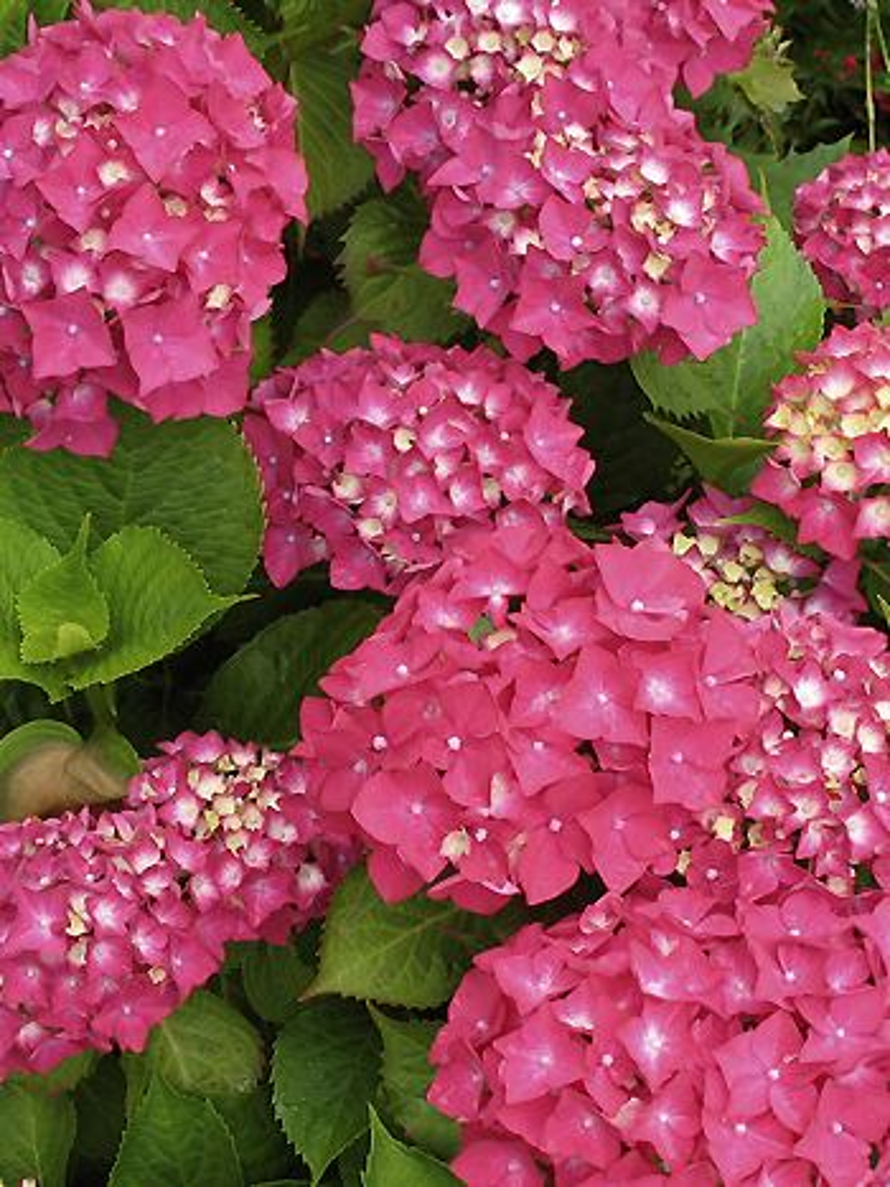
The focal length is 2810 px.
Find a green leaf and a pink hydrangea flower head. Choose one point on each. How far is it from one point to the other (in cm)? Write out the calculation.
Green leaf: at (748, 349), depth ≈ 101.9 cm
Pink hydrangea flower head: at (535, 718), depth ≈ 84.3 cm
Difference in the image plane ≈ 15.1 cm
Depth difference = 101.9 - 84.3 = 17.6 cm
Total distance = √(difference in the image plane² + depth difference²) = √(15.1² + 17.6²) = 23.2 cm
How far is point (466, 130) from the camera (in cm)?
96.0
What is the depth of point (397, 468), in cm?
94.3
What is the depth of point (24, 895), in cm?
88.5
